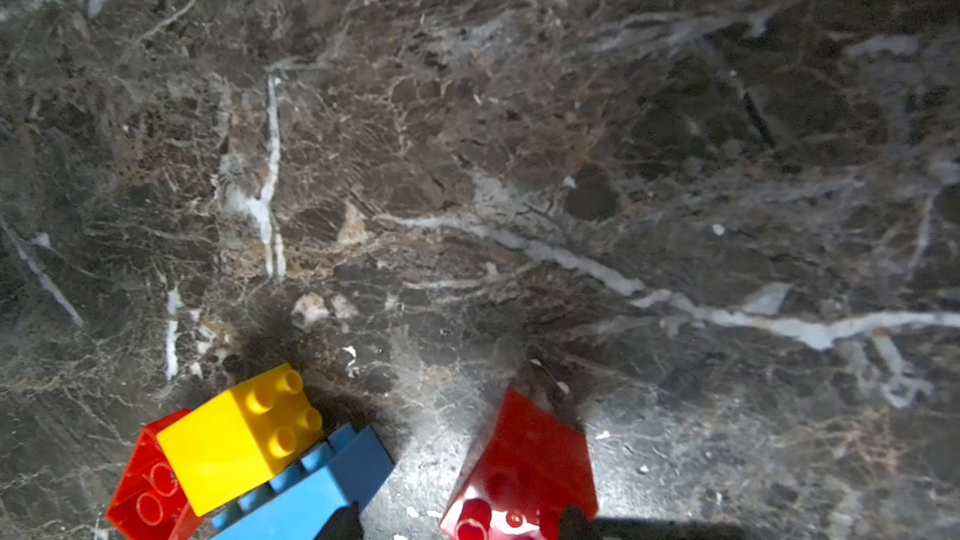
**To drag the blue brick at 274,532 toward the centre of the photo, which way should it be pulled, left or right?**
right

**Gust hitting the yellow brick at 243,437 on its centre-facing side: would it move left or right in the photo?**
left

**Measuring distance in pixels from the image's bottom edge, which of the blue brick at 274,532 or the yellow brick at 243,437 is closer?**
the blue brick

